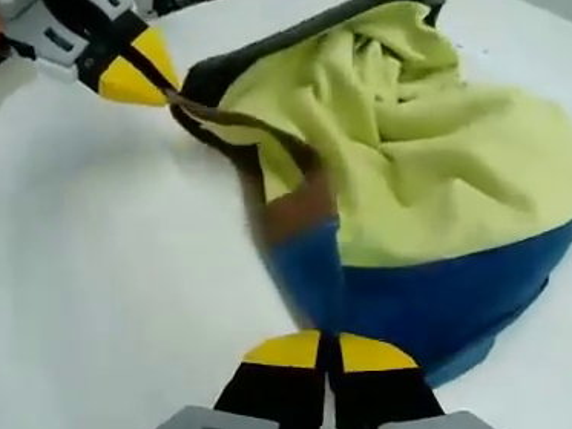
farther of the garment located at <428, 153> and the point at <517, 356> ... the garment located at <428, 153>
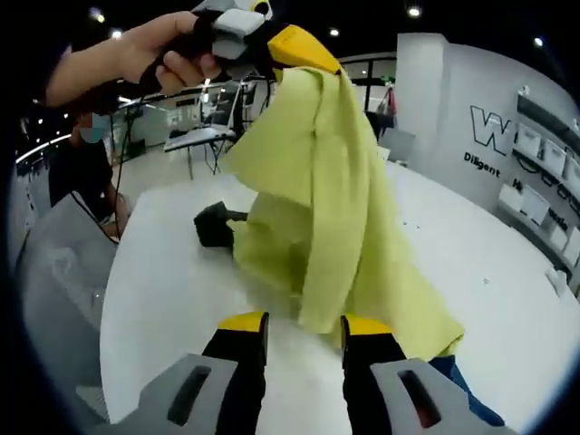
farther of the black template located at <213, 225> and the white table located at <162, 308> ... the black template
